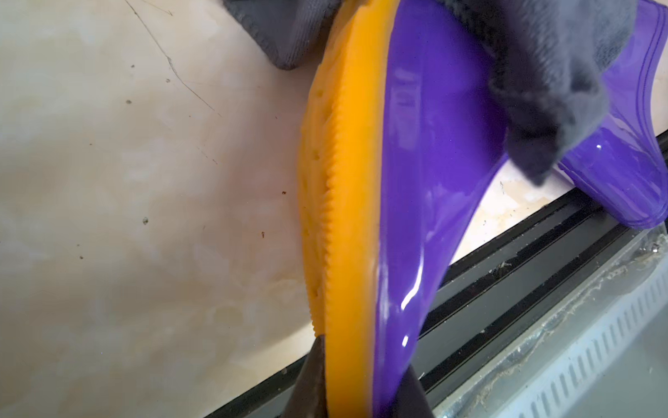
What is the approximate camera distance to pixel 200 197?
13.1 cm

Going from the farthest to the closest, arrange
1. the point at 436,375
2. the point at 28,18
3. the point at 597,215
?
the point at 597,215 > the point at 436,375 > the point at 28,18

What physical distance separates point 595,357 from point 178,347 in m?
0.29

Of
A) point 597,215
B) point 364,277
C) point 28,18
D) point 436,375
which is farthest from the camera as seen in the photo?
point 597,215

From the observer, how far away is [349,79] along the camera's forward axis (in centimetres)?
6.4

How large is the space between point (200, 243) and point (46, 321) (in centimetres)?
5.8

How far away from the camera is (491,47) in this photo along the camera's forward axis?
2.98 inches

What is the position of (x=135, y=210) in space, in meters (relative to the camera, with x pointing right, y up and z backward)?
(-0.084, 0.000, -0.124)

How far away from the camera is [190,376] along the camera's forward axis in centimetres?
13.0

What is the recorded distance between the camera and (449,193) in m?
0.07

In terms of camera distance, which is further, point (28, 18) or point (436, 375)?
point (436, 375)

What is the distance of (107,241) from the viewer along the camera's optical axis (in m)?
0.12

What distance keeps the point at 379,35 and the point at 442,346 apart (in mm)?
166

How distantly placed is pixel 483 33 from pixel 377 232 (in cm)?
6.2

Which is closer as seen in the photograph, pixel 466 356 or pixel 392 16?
pixel 392 16

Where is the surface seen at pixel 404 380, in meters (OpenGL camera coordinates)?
(0.018, -0.040, -0.071)

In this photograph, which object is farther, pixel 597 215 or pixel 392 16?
pixel 597 215

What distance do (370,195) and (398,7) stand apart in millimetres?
48

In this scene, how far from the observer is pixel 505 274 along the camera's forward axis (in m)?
0.19

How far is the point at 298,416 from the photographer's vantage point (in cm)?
6.7

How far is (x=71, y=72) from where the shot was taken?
0.384 ft

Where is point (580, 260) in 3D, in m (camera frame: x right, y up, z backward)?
(0.197, -0.038, -0.211)

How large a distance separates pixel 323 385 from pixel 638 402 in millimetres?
328
